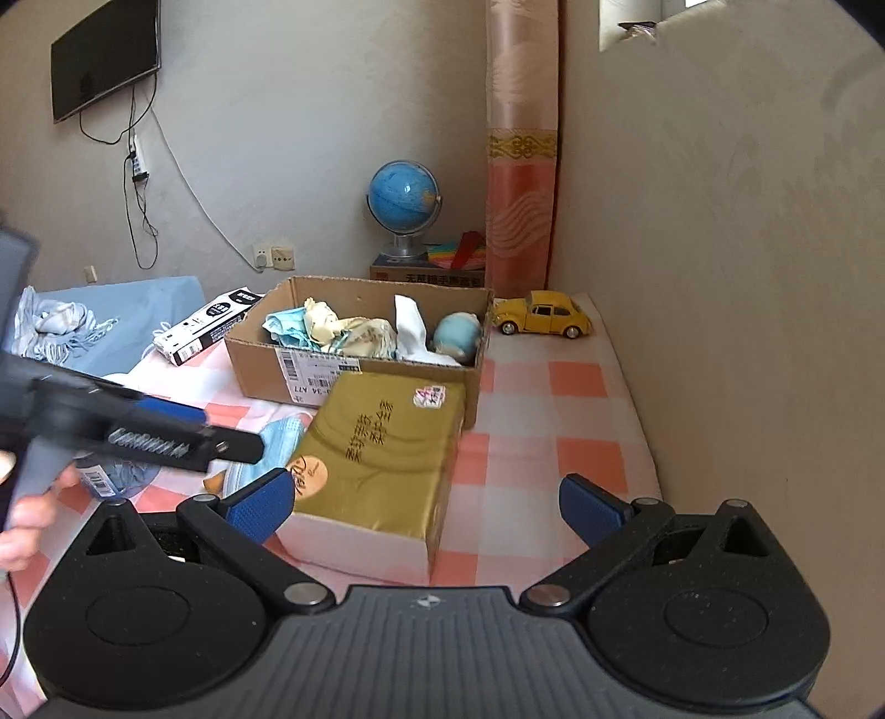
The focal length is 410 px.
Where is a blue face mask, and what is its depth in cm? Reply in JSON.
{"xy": [281, 435], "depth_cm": 29.1}
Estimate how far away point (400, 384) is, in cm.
29.3
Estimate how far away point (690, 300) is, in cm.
26.6
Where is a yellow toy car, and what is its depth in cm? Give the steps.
Pixel: (548, 313)
Edge pixels: (542, 333), (544, 290)
Size in the image = √((544 − 542)² + (333 − 290)²) = 43 px
True size ≈ 5.0 cm
Distance from the camera = focal length × true size / size in the image = 410 × 5.0 / 43 = 47.7 cm
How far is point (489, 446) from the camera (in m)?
0.326
